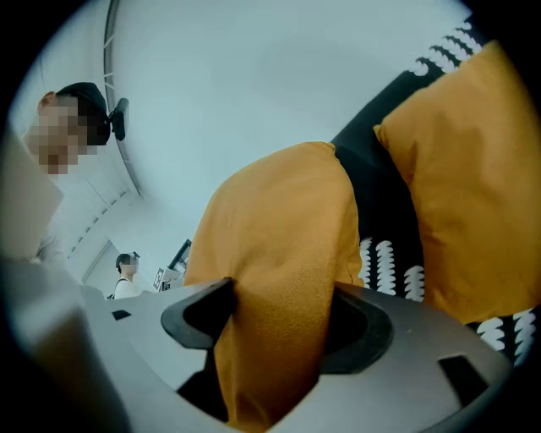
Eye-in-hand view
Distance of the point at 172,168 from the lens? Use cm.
87 cm
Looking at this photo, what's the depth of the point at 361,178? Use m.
0.29 m
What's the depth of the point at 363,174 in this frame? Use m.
0.29 m
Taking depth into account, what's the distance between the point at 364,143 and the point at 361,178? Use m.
0.09 m
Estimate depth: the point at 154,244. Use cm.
180 cm
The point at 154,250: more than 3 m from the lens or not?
no
